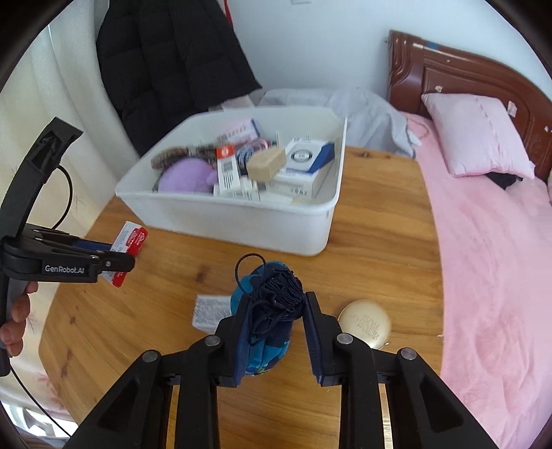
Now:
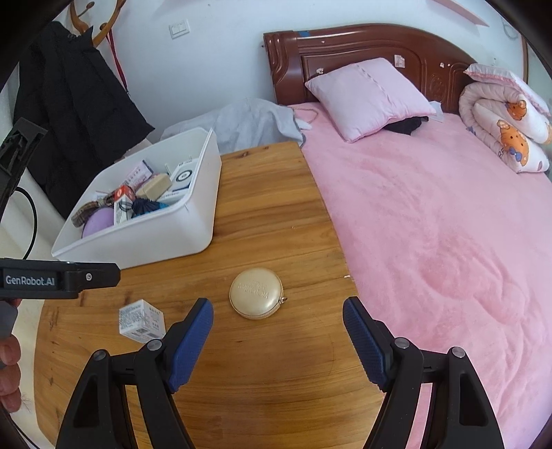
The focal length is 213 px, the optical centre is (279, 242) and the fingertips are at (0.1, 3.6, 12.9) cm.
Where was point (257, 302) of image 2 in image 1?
[365, 340]
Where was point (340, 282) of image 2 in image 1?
[433, 339]
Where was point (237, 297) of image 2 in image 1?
[346, 328]
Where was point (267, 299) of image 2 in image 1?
[376, 341]
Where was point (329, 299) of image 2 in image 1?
[420, 354]
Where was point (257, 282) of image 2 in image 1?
[370, 319]
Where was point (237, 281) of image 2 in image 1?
[350, 310]
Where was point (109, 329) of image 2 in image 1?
[168, 301]
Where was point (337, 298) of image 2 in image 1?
[426, 354]
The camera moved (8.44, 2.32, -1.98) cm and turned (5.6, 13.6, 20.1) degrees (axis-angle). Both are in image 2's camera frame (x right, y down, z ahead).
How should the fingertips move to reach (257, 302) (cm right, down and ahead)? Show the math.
Same point in image 1: (365, 340)
Lens distortion: too large to triangulate
Estimated depth ≈ 18.9 cm
Right of the camera ≈ -2.0 cm
Down from the camera ≈ 5.5 cm
Offset = (right, down, depth) − fingertips = (-2.0, 5.5, 18.9) − (0.1, 3.6, 12.9) = (-2.1, 1.9, 6.0) cm
Between the fingers? no
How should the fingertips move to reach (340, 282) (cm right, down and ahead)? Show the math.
Same point in image 1: (433, 339)
Lens distortion: too large to triangulate
Estimated depth ≈ 20.9 cm
Right of the camera ≈ 6.2 cm
Down from the camera ≈ 4.0 cm
Offset = (right, down, depth) − fingertips = (6.2, 4.0, 20.9) − (0.1, 3.6, 12.9) = (6.1, 0.4, 8.0) cm
Between the fingers? no
